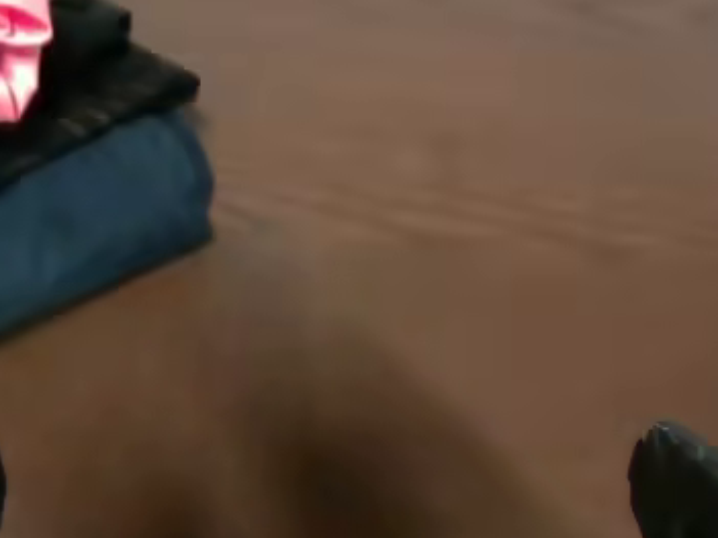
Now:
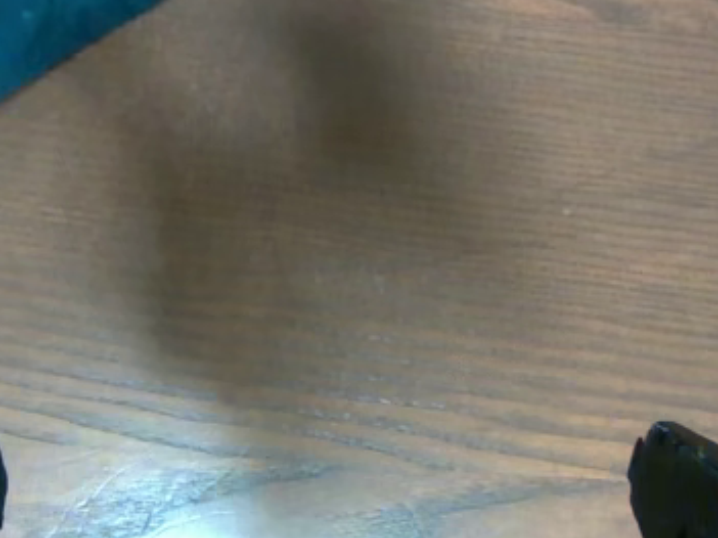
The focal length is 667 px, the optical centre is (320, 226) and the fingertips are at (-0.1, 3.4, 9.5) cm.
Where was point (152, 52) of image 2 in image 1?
[195, 283]
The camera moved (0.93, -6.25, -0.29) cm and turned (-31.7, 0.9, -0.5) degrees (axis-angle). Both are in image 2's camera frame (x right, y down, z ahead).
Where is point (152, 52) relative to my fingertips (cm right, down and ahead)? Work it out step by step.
Match in image 1: (195, 283)
Lens distortion: small
With the camera's turn undone = (195, 283) rotated by (31.7, -0.9, 0.5) degrees = (170, -113)
Shift in y = -113 − 52 = -165 px
Pixels from centre = -113 − 226 = -339 px
Depth = (focal length × move down − pixels from centre × move ahead) ÷ shift = (667 × (-6.25) − (-339) × (-0.29)) ÷ (-165) = (-4168.75 − 98.31) ÷ (-165) = -4267.06 ÷ (-165) = 25.9 cm
Right of the camera = (x − centre x) × depth ÷ focal length = (152 − 320) × 25.9 ÷ 667 = -6.5 cm
Down from the camera = (y − centre y) × depth ÷ focal length = (52 − 226) × 25.9 ÷ 667 = -6.8 cm
Offset = (right, down, depth) − fingertips = (-6.5, -6.8, 25.9) − (-0.1, 3.4, 9.5) = (-6.4, -10.2, 16.4) cm
If I closed now, would that point be between the fingertips? no
